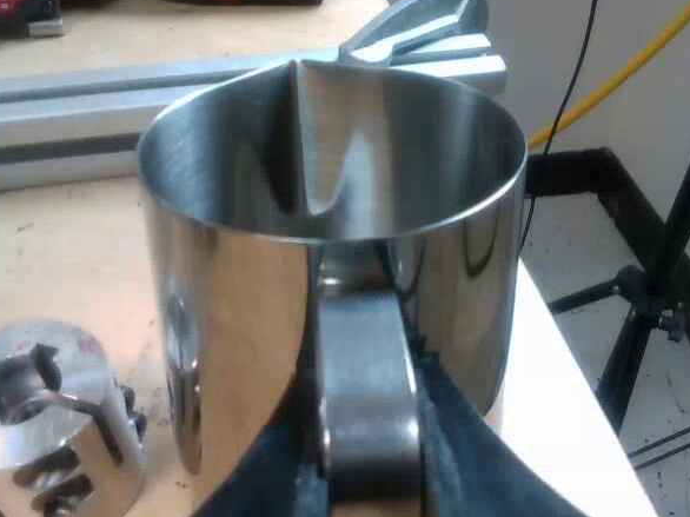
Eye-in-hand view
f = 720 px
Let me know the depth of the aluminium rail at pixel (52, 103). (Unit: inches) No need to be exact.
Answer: 10
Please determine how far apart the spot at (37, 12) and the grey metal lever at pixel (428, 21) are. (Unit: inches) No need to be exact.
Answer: 7
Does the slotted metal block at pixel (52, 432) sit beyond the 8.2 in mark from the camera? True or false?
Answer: false
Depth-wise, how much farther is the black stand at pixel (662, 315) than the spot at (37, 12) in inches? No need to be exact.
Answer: 12
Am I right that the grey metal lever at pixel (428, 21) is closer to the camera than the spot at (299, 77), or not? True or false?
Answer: false
